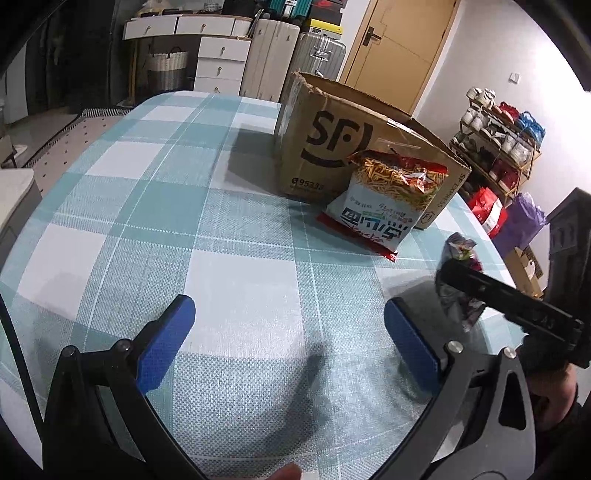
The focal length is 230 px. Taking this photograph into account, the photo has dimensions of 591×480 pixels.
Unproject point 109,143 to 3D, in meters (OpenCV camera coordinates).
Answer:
(-0.263, -0.135, 0.239)

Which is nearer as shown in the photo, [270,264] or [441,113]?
[270,264]

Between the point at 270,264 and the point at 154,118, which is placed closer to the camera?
the point at 270,264

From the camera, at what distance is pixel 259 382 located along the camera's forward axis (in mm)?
121

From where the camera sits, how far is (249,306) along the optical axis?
0.511 feet

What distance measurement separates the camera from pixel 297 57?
1.374 m

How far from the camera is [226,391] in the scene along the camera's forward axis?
0.365 feet

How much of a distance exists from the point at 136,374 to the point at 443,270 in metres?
0.197

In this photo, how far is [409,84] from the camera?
7.758 feet

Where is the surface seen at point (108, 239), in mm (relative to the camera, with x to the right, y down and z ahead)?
(-154, 4, 152)

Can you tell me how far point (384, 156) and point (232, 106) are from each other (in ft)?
1.240

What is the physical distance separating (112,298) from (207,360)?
0.269 feet

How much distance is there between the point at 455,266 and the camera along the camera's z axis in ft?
0.443

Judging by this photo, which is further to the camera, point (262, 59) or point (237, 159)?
point (262, 59)

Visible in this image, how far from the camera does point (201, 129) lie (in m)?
0.316

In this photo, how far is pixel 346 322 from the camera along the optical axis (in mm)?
167

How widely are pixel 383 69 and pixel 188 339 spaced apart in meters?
3.302
